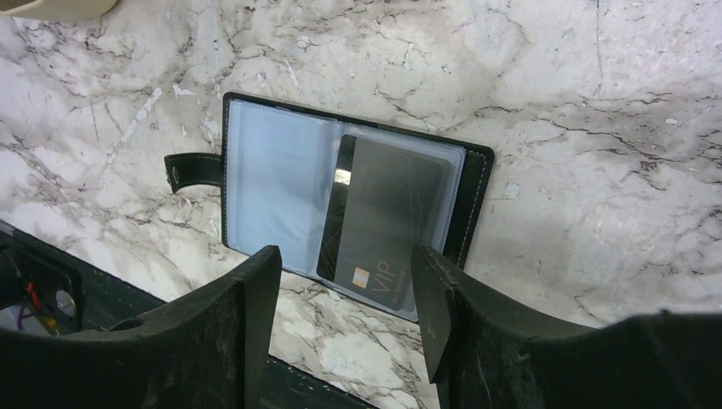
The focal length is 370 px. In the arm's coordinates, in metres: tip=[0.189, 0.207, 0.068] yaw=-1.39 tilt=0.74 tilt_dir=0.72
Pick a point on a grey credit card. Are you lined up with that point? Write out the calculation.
Grey credit card: at (384, 191)
Where the gripper would land if lowered vertically: (387, 222)
Gap right in the picture ~ -0.002 m
Gap up in the picture ~ 0.016 m
Picture right, in the arm's axes = (cos(yaw), sin(yaw)) = (cos(-1.39), sin(-1.39)) = (0.180, -0.984)
Picture up, in the arm's axes = (-sin(yaw), cos(yaw)) = (0.984, 0.180)
Move = gap right * picture right + gap up * picture up = -0.002 * (0.180, -0.984) + 0.016 * (0.984, 0.180) = (0.015, 0.005) m
Goal = tip + move = (0.189, 0.207) + (0.015, 0.005) = (0.204, 0.212) m
Distance to move = sqrt(0.015**2 + 0.005**2) = 0.016 m
Lined up (within 0.02 m)? 0.016 < 0.02, so yes
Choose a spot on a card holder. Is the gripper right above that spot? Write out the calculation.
Card holder: at (349, 189)
Where the gripper would land if lowered vertically: (387, 222)
Gap right in the picture ~ -0.022 m
Gap up in the picture ~ 0.015 m
Picture right, in the arm's axes = (cos(yaw), sin(yaw)) = (cos(-1.39), sin(-1.39)) = (0.180, -0.984)
Picture up, in the arm's axes = (-sin(yaw), cos(yaw)) = (0.984, 0.180)
Move = gap right * picture right + gap up * picture up = -0.022 * (0.180, -0.984) + 0.015 * (0.984, 0.180) = (0.011, 0.024) m
Goal = tip + move = (0.189, 0.207) + (0.011, 0.024) = (0.200, 0.231) m
Distance to move = sqrt(0.011**2 + 0.024**2) = 0.026 m
Lined up (within 0.02 m)? 0.026 >= 0.02, so no
